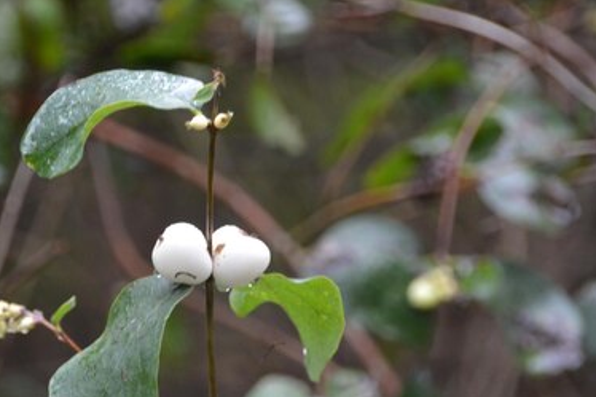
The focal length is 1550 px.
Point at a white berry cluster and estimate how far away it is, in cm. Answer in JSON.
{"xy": [204, 262], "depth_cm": 25.4}
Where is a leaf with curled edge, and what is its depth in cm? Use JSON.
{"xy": [94, 106], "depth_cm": 25.1}
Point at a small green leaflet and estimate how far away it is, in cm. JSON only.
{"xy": [109, 389], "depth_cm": 24.9}
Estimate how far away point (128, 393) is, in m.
0.249
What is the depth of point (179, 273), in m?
0.254
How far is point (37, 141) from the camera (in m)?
0.254
